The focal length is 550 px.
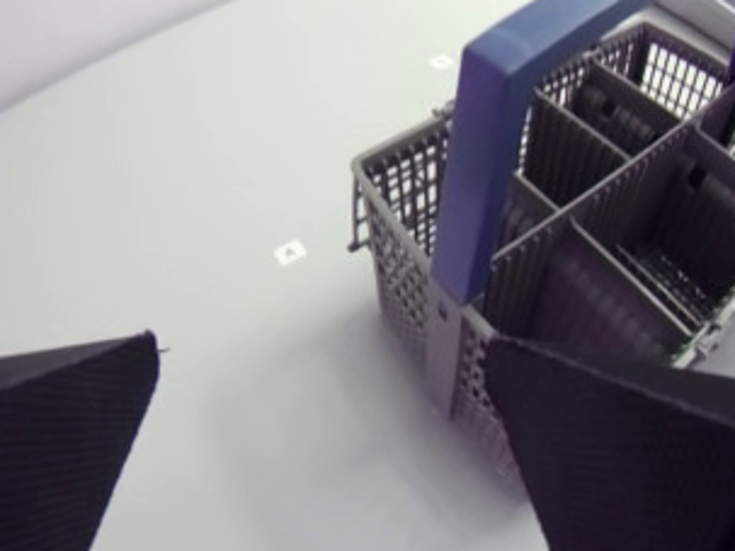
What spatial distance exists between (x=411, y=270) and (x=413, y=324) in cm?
4.5

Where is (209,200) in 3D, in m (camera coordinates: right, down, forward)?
(-0.115, -0.054, 0.386)

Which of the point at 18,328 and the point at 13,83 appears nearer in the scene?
the point at 18,328

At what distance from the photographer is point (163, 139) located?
16.96 inches

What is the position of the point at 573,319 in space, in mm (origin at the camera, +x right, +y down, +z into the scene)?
(90, 20, 229)

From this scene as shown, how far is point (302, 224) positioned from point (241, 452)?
0.517 ft

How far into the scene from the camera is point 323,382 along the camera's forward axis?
0.298 meters

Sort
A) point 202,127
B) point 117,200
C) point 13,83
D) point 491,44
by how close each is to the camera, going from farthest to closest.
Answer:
point 13,83 → point 202,127 → point 117,200 → point 491,44

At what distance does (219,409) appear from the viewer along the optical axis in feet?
0.960

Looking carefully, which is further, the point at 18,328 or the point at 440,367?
the point at 18,328

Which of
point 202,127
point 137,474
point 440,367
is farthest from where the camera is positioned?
point 202,127

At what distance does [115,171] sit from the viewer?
16.35 inches

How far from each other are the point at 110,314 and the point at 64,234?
9.7cm

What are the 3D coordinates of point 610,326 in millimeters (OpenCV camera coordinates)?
(99, 23, 210)

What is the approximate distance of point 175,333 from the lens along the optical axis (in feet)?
1.057

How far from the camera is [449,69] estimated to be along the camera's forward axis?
1.479 ft

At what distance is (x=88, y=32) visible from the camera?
51.2 cm

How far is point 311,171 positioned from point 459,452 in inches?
8.89

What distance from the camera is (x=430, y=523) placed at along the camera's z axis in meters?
0.250

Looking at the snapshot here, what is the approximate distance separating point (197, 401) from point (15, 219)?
0.824 feet

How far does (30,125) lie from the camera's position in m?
0.472

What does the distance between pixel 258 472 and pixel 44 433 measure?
224 millimetres
